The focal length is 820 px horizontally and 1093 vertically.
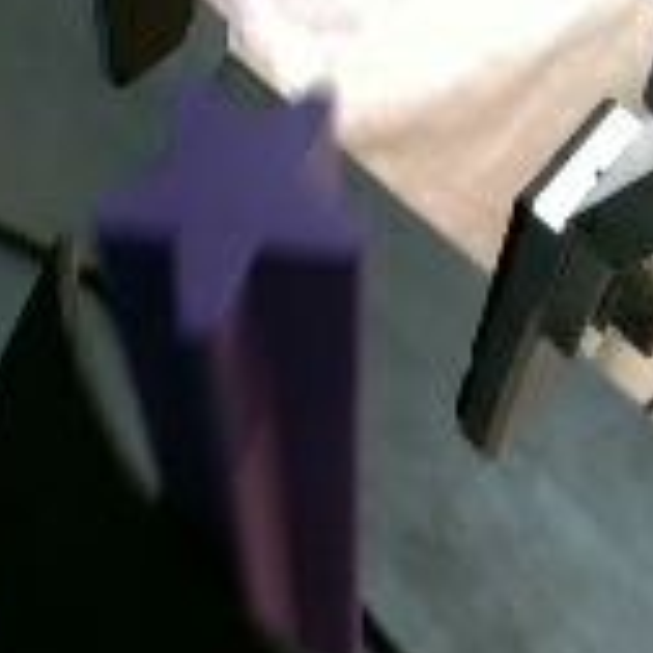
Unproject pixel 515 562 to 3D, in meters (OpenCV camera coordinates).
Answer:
(0.091, 0.087, 0.404)

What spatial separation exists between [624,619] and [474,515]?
3.04 inches

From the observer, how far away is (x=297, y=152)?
13.0 centimetres

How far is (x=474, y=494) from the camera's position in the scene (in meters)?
0.424

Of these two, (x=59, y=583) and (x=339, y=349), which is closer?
(x=339, y=349)

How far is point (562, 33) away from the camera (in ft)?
1.987

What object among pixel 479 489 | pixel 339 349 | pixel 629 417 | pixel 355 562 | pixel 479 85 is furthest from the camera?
pixel 479 85

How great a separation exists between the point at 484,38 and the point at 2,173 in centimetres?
37.1

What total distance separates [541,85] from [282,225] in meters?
0.523

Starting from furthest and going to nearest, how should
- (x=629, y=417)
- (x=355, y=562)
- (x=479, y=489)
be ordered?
(x=629, y=417) > (x=479, y=489) > (x=355, y=562)

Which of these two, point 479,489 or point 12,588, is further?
point 479,489

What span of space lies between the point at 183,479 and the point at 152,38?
62 mm

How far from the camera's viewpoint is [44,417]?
0.185 metres

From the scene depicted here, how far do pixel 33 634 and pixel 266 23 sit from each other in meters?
0.591

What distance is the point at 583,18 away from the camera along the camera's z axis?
1.976 ft

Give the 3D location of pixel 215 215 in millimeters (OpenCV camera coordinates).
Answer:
(-17, -13, 124)

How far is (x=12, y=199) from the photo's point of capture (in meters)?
0.436

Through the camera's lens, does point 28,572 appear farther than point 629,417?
No

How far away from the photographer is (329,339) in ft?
0.425

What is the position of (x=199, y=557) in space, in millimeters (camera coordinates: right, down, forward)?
(-26, 35, 160)

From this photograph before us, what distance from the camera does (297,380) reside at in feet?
0.450

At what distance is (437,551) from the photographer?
0.402 meters

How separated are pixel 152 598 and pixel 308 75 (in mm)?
557
